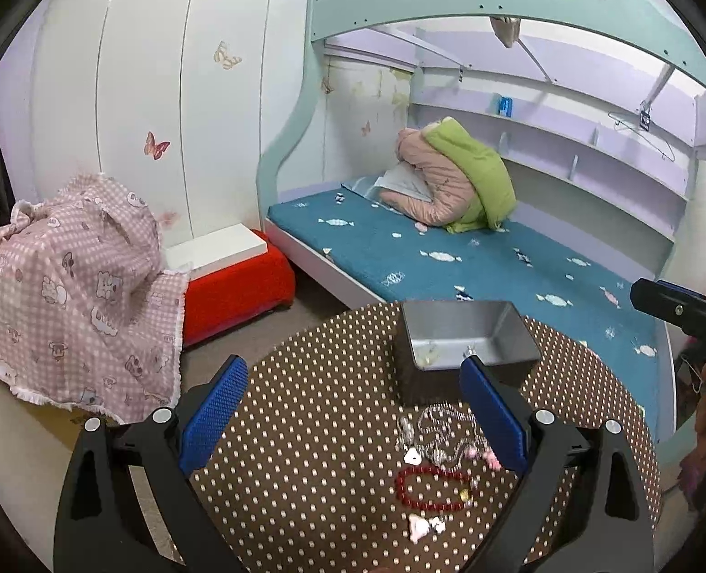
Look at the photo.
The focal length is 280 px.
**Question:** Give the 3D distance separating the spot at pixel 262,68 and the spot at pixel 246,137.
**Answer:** 0.364 m

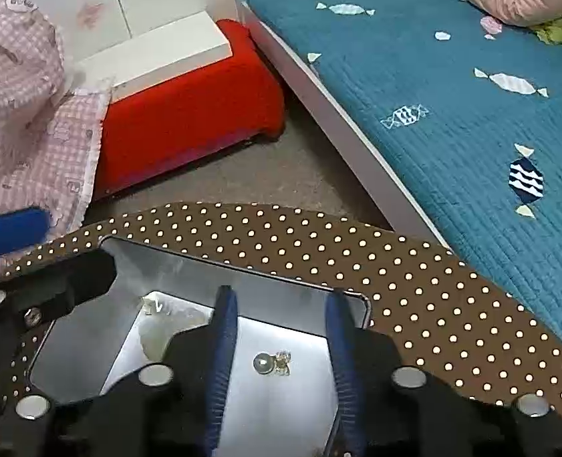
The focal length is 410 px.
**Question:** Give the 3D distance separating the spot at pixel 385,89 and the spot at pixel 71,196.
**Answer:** 0.811 m

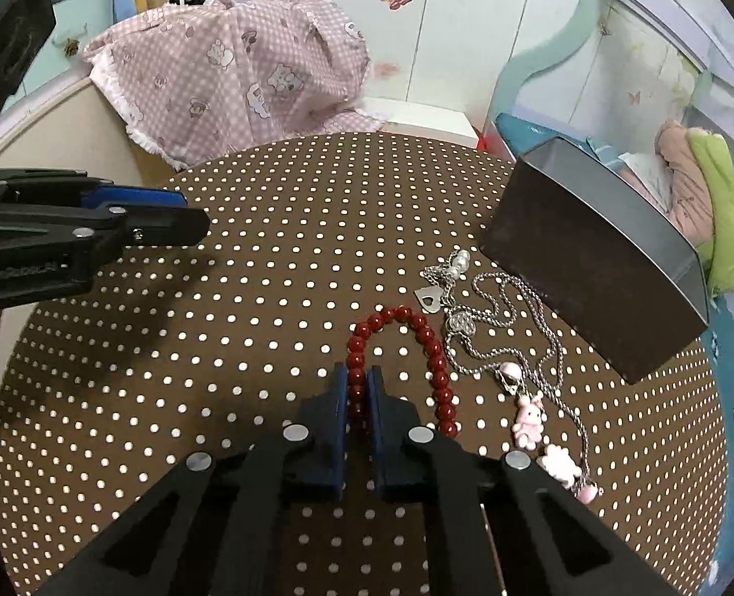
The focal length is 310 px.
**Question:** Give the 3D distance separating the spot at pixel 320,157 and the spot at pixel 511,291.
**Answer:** 0.177 m

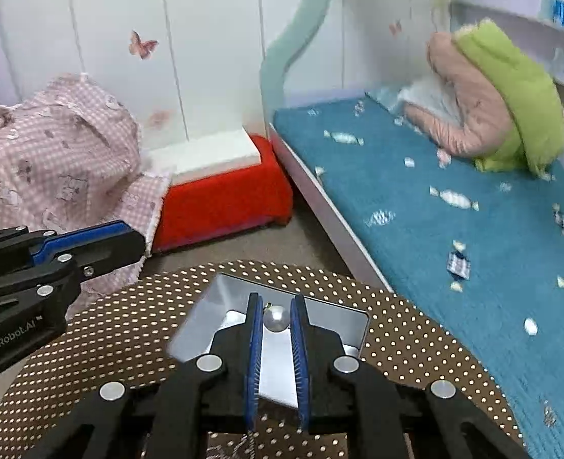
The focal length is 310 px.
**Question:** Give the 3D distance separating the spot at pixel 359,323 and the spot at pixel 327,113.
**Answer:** 1.314 m

